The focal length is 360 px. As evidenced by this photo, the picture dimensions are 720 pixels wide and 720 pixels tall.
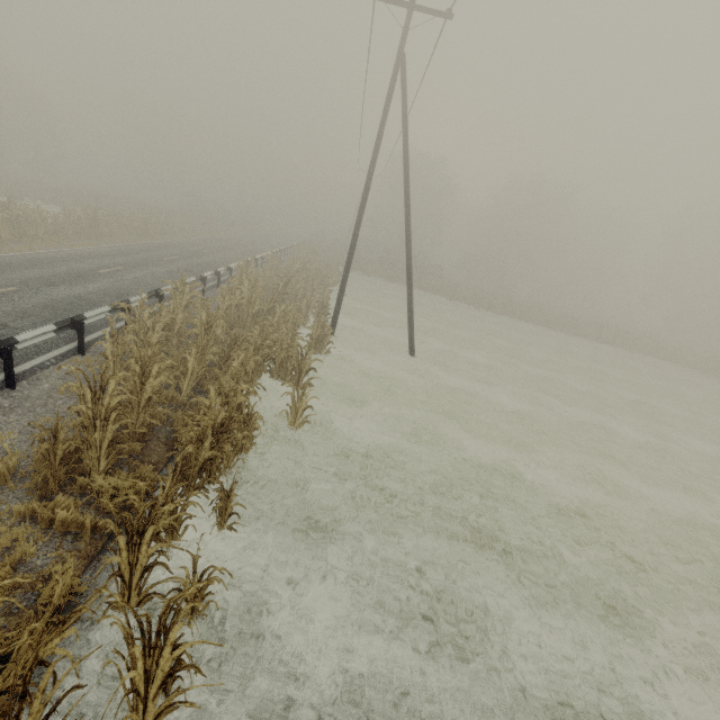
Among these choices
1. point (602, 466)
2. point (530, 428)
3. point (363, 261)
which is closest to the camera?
point (602, 466)

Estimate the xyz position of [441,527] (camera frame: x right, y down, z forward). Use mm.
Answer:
(1651, 3383, 7289)

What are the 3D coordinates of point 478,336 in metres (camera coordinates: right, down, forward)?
(8.75, -1.70, 26.53)

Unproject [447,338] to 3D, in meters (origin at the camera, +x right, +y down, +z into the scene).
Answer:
(5.76, -1.45, 23.78)

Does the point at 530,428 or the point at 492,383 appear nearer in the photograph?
the point at 530,428

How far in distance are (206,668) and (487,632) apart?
3.96 metres

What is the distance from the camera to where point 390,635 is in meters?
5.04

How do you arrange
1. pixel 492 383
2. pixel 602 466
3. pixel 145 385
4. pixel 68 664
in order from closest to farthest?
1. pixel 68 664
2. pixel 145 385
3. pixel 602 466
4. pixel 492 383

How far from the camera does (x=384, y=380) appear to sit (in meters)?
13.9

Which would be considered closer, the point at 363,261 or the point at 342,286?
the point at 342,286

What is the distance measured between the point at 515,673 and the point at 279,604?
3418mm

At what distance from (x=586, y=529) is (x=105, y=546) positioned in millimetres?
9548

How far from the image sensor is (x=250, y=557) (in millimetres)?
5582

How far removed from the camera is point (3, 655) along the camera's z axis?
3555mm

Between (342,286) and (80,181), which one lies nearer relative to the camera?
(342,286)

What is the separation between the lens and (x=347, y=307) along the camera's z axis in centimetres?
2534

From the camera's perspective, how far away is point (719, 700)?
5.38m

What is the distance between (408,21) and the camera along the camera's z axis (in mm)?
12523
